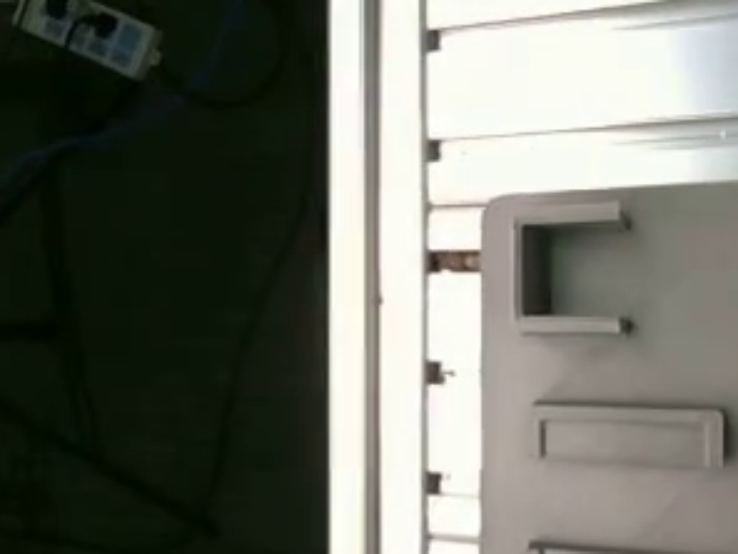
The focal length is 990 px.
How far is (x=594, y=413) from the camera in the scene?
312mm

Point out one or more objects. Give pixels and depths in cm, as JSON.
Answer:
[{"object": "white power strip", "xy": [91, 26], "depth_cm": 121.4}]

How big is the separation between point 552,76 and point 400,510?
0.485ft

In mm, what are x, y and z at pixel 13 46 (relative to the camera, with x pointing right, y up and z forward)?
(-461, 302, 1245)

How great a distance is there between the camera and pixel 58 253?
3.997ft

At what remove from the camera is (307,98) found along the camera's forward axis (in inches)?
45.26

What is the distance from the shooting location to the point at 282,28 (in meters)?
1.160

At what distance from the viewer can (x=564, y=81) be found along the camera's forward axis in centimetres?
32.9

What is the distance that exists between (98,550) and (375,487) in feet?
3.157

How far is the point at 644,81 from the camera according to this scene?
1.063 ft

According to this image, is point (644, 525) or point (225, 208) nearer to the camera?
point (644, 525)

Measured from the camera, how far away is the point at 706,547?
1.005 feet

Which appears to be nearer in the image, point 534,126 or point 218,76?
point 534,126

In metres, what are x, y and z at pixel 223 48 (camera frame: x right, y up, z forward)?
(-0.174, 0.270, 1.175)

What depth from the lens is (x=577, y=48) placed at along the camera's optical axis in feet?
1.079

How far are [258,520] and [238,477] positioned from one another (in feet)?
0.178

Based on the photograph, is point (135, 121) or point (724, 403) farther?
point (135, 121)

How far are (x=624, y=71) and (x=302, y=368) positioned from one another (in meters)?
0.842
